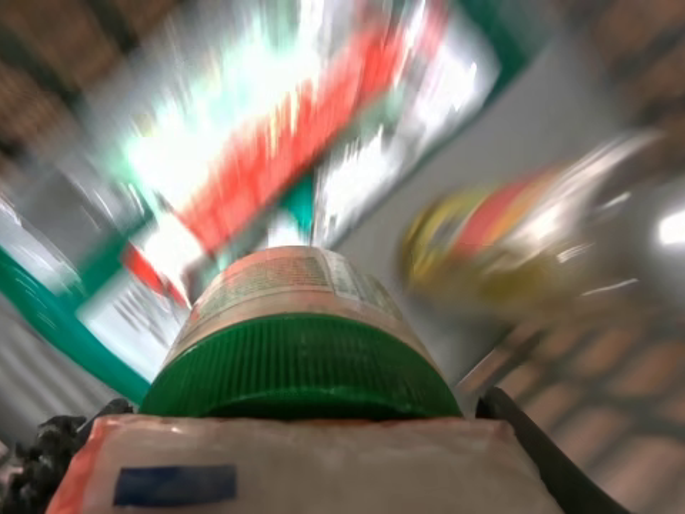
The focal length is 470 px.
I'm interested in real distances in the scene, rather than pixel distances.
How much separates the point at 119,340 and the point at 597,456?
0.675ft

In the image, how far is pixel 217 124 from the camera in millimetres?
200

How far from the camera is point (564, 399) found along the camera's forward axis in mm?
189

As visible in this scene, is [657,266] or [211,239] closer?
[211,239]

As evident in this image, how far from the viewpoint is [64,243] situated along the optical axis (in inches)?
8.26

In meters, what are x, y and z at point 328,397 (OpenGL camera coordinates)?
(-0.002, -0.021, -0.070)

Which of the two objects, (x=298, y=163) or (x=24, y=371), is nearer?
(x=298, y=163)

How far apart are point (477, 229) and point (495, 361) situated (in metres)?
0.094

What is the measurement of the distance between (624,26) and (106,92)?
248 mm

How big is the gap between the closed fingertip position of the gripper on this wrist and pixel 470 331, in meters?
0.175

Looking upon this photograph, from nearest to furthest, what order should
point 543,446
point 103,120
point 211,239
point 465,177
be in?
1. point 543,446
2. point 211,239
3. point 103,120
4. point 465,177

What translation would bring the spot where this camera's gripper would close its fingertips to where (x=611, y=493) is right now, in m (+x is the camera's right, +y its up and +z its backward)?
(0.091, -0.039, -0.053)

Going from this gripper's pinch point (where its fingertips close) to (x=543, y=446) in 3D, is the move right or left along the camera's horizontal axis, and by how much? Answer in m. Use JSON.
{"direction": "right", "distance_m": 0.036}

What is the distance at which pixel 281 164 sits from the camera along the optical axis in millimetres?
194

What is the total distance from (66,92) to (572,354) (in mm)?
249

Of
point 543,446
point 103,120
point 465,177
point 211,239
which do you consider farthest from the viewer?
point 465,177

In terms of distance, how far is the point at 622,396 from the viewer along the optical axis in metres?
0.172

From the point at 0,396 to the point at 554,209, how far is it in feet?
0.856

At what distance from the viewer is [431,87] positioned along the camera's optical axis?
0.239 metres

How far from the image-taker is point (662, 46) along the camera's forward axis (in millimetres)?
223

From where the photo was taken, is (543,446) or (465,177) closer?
(543,446)

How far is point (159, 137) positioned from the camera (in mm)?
197

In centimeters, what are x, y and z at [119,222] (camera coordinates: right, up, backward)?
(-10.7, 1.7, -21.5)

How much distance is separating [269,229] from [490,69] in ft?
0.469

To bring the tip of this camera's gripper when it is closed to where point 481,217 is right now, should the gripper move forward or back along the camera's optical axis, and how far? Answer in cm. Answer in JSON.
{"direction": "forward", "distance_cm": 7.6}

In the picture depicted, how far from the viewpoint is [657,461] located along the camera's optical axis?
146 millimetres

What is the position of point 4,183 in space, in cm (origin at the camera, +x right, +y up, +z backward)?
(-15.5, 3.4, -20.1)
